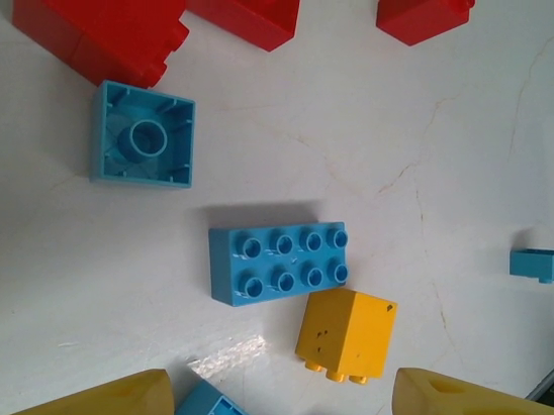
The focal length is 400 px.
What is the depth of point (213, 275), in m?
0.172
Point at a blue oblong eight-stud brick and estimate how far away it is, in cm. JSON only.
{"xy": [277, 263], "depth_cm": 17.2}
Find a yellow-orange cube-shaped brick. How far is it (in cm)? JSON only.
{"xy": [346, 333], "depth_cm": 18.1}
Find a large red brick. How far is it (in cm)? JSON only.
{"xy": [103, 35], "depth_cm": 11.8}
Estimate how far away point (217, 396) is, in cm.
15.6
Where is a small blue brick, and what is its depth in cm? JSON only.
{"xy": [539, 265], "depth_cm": 31.2}
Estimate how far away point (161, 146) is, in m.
0.140
